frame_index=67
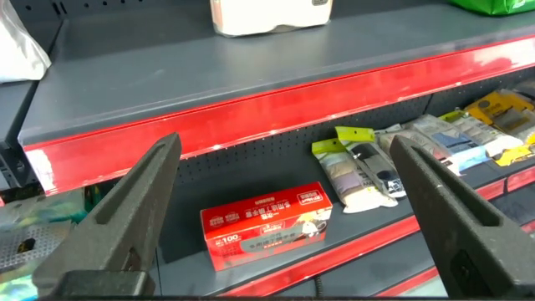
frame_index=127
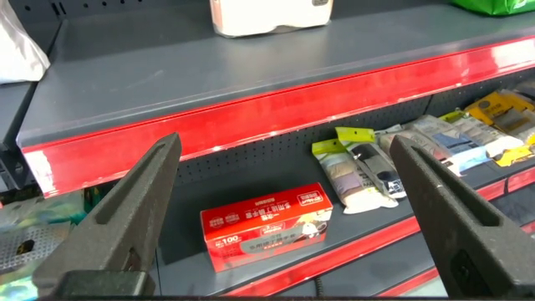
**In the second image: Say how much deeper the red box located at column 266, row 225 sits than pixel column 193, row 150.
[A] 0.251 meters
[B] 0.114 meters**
A

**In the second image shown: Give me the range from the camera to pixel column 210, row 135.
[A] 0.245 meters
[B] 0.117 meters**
A

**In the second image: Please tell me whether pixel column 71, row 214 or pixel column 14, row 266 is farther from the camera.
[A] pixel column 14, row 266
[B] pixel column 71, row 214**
B

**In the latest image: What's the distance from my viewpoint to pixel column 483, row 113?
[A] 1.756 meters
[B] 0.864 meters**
B

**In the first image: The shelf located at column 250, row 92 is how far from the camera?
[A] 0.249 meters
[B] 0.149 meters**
A

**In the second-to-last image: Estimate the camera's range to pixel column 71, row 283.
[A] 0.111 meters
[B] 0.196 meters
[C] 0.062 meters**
C

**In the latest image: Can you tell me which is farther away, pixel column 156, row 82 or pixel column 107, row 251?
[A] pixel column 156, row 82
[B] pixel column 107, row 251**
A

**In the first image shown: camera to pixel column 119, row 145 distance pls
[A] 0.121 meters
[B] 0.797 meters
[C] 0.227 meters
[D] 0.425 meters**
C

